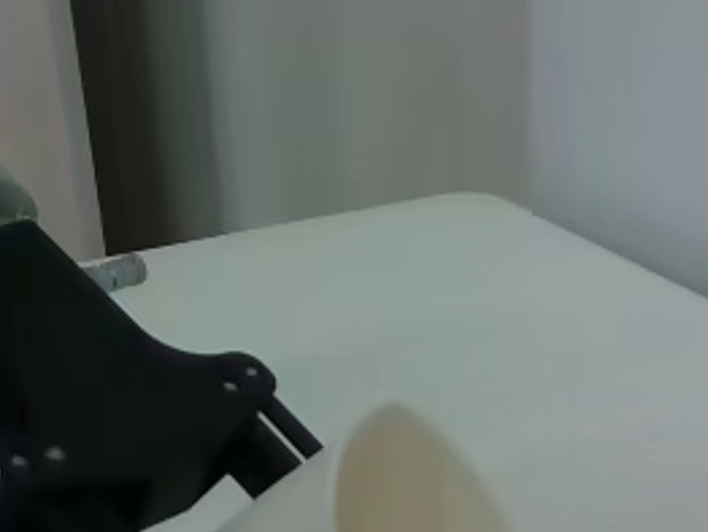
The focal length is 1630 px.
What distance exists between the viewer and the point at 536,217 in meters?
1.014

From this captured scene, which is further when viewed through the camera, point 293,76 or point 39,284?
point 293,76

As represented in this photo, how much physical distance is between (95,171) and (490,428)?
1418 mm

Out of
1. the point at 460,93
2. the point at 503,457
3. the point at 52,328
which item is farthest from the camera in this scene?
the point at 460,93

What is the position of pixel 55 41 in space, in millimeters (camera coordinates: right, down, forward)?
(-347, -261, 1895)

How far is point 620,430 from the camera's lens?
0.733 metres

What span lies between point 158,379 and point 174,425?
0.049 ft

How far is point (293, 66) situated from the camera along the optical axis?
4.804ft

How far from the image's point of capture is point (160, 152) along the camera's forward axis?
184.6cm

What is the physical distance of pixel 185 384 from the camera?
44.4cm

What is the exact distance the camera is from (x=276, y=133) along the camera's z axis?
5.010 feet

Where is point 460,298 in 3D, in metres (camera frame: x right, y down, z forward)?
(0.057, 0.018, 0.888)

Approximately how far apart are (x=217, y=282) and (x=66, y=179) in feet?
3.485

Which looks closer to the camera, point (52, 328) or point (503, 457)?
point (52, 328)

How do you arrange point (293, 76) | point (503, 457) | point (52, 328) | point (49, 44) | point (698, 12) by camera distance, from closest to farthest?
point (52, 328)
point (503, 457)
point (698, 12)
point (293, 76)
point (49, 44)

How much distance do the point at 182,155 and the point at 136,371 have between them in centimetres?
135.2

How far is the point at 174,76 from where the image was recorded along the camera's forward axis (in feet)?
5.737

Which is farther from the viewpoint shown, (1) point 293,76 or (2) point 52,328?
(1) point 293,76

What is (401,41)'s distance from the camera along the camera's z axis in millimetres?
1264

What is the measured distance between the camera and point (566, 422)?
74.0 cm

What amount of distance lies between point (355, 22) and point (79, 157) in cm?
67.5

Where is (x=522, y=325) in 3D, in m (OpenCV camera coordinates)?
(0.086, 0.031, 0.849)

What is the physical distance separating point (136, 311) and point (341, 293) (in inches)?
4.47
